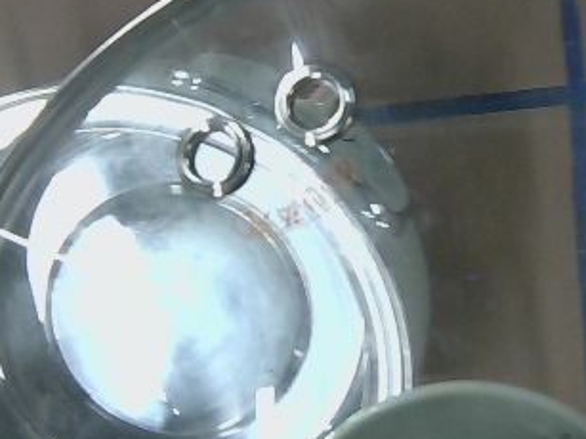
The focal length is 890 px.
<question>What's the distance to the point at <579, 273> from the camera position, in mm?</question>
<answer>460 mm</answer>
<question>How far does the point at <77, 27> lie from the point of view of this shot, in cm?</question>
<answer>47.5 cm</answer>
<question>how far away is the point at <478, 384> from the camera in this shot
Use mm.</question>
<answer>154 mm</answer>
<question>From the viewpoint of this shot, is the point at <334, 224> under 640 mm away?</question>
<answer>yes</answer>
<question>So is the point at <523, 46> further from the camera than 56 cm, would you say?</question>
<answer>no</answer>
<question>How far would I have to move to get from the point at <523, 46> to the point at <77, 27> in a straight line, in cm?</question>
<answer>23.1 cm</answer>
